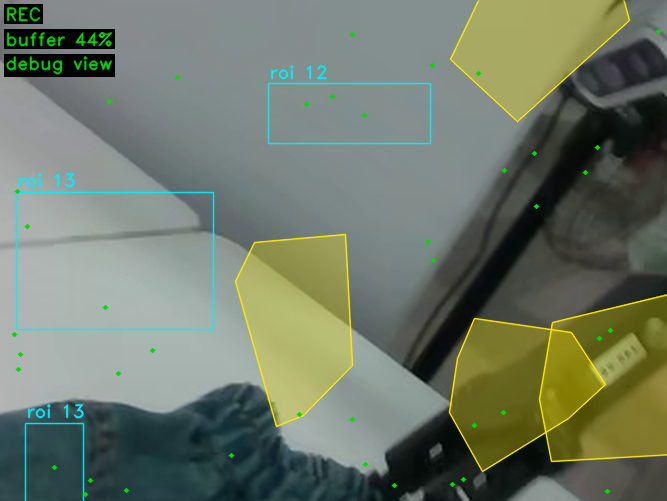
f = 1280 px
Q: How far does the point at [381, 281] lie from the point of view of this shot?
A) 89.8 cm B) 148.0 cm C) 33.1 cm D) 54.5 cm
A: A
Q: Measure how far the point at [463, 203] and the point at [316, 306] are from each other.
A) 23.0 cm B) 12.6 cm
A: B
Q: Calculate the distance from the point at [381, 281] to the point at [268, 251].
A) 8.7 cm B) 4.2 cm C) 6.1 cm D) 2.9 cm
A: A
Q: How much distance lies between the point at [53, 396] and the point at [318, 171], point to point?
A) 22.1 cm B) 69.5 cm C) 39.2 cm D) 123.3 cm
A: C
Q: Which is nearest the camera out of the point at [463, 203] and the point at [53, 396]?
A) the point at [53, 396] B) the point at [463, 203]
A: A
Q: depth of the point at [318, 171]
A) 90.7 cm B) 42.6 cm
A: A
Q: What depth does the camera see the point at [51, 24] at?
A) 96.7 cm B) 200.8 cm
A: A
